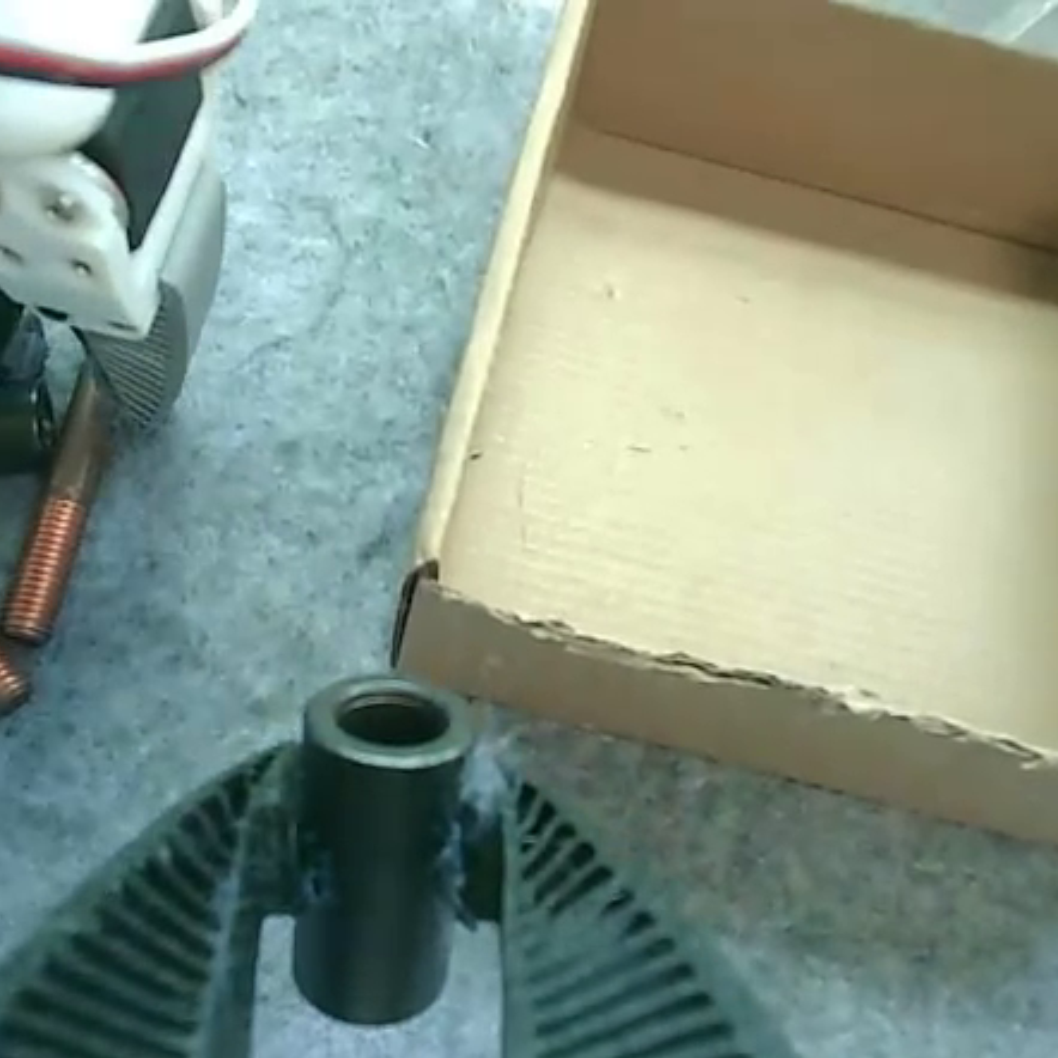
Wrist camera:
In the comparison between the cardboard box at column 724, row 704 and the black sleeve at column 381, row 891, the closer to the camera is the black sleeve.
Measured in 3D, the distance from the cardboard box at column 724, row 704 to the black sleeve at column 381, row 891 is 8.2 centimeters.
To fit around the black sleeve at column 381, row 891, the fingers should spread 1.7 centimeters.
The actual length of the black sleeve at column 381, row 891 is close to 3.9 centimeters.
